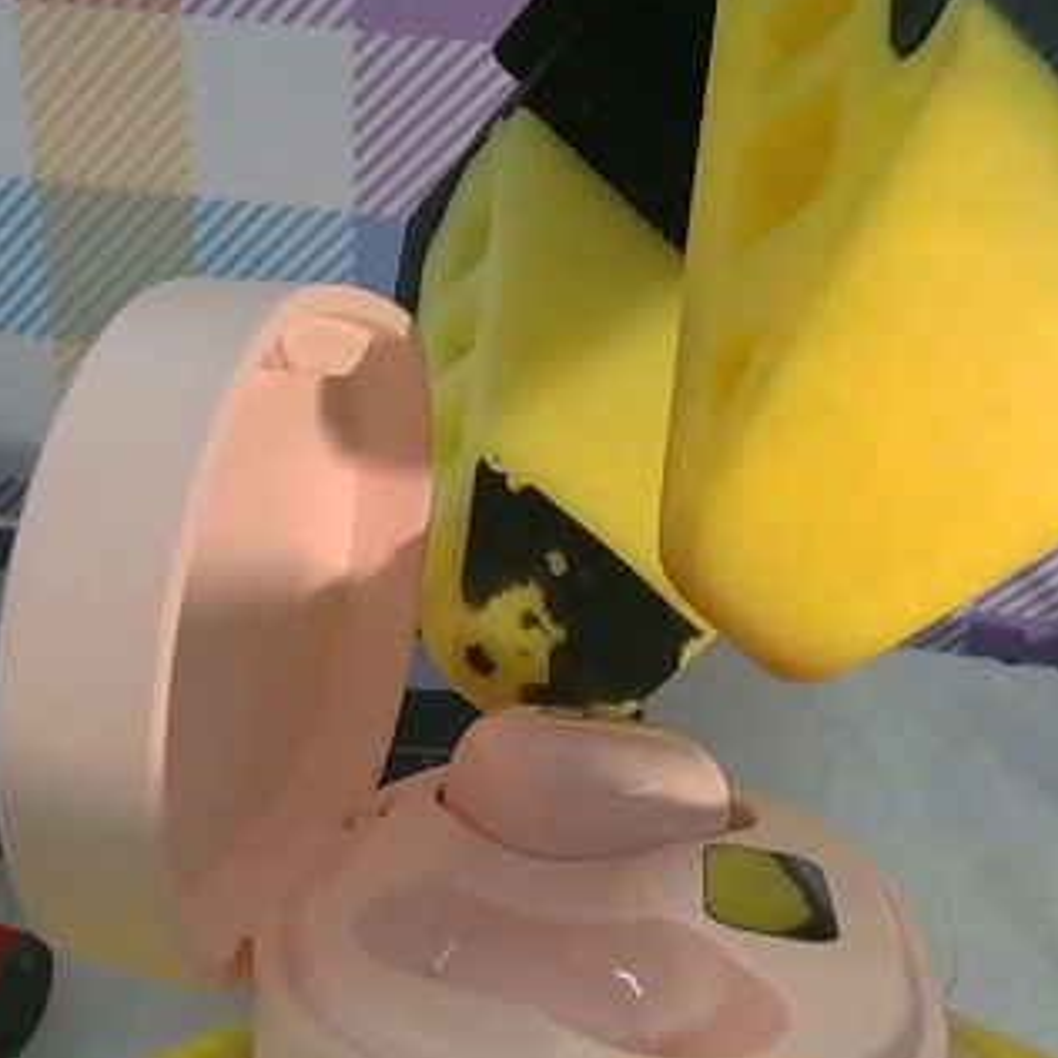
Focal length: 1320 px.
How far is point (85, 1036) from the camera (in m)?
0.40
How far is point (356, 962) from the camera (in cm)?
6.8
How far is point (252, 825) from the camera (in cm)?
9.0
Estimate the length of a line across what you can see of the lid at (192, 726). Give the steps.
True span: about 4.0 cm
Edge pixels: (157, 977), (255, 287)
Apparent span = sqrt((255 - 157)^2 + (977 - 287)^2) = 697 px
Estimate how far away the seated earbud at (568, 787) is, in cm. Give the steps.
True span: about 1.9 cm
Edge pixels: (449, 773), (728, 808)
Apparent span = sqrt((728 - 449)^2 + (808 - 773)^2) = 281 px
Distance from the camera = focal length * true span / apparent span = 1320 * 1.9 / 281 = 8.9 cm
